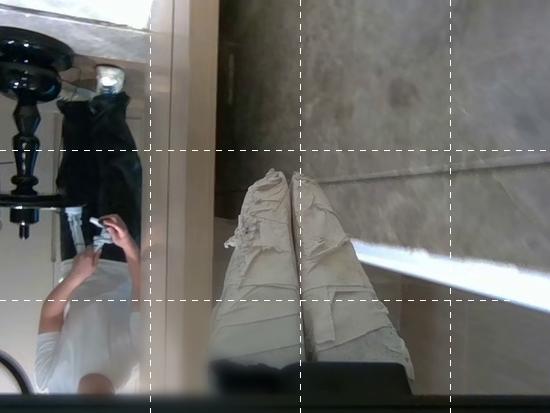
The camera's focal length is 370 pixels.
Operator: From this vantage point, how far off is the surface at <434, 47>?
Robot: roughly 26.3 centimeters
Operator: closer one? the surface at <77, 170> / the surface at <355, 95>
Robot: the surface at <355, 95>
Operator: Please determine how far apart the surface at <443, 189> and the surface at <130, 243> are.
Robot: roughly 108.2 centimeters
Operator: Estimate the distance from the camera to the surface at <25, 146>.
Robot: roughly 93.5 centimeters
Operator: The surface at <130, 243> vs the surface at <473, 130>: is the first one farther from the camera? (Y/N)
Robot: Y
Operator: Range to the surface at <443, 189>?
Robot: roughly 25.9 centimeters
